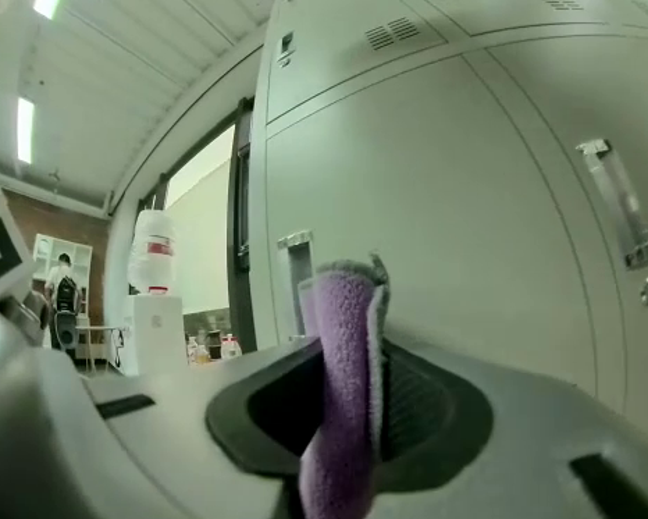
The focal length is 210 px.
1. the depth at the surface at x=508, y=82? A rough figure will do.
11 centimeters
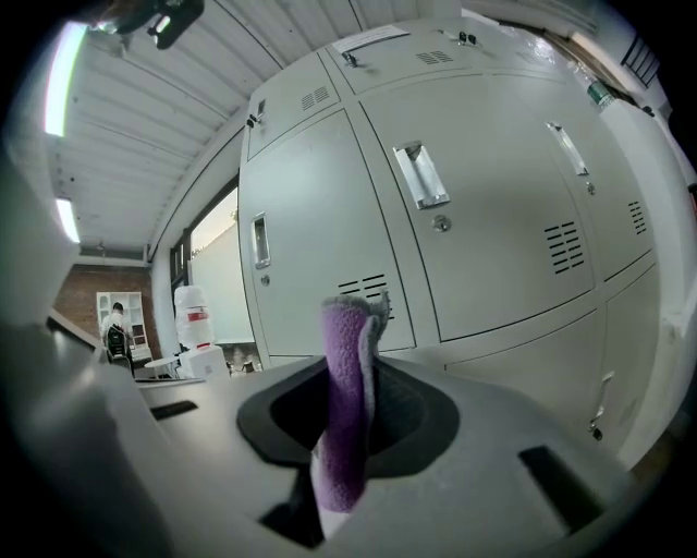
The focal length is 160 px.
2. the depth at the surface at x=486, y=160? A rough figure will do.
15 centimeters
